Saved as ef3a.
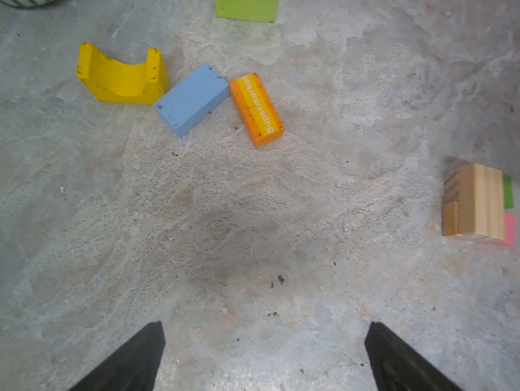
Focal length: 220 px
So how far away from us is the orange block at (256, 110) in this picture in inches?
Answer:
7.8
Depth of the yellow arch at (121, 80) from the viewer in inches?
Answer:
7.6
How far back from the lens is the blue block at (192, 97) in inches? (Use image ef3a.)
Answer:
7.6
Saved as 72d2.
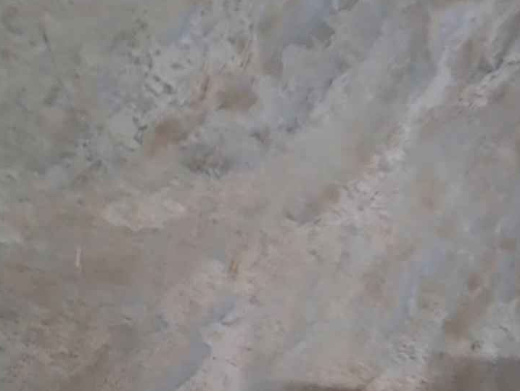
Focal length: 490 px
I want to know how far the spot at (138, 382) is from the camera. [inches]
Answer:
3.9
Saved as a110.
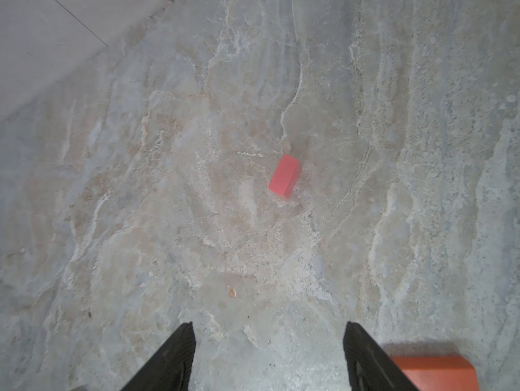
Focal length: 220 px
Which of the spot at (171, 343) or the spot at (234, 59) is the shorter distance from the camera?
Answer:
spot at (171, 343)
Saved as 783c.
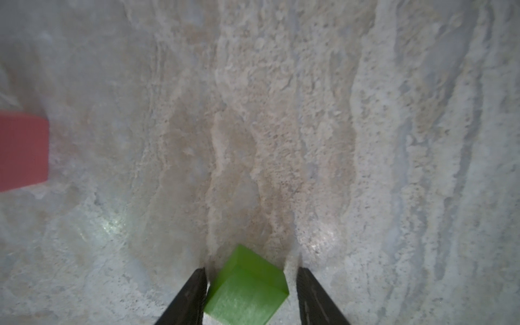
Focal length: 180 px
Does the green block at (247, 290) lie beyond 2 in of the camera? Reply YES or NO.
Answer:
YES.
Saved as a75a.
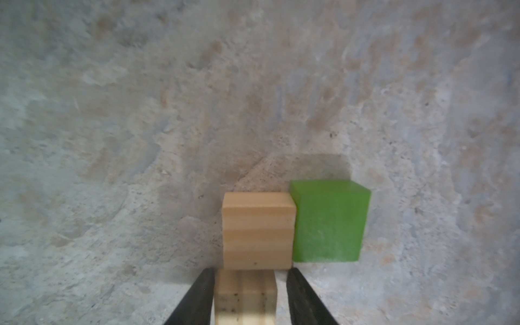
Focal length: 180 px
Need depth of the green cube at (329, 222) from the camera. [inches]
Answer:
2.9
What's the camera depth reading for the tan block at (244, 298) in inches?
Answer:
3.2
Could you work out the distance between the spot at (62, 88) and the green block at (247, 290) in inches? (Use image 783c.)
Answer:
4.7
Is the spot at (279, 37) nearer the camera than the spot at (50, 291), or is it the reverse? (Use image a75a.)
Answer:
spot at (279, 37)
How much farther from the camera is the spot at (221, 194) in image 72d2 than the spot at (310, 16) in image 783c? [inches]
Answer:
1.4
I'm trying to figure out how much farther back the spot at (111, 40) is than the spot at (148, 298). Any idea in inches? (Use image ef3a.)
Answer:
1.9
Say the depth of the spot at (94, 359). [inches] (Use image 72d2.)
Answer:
3.7
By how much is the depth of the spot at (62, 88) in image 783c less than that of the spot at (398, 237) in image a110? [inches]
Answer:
3.8
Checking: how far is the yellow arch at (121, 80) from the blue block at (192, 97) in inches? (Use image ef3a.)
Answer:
2.4
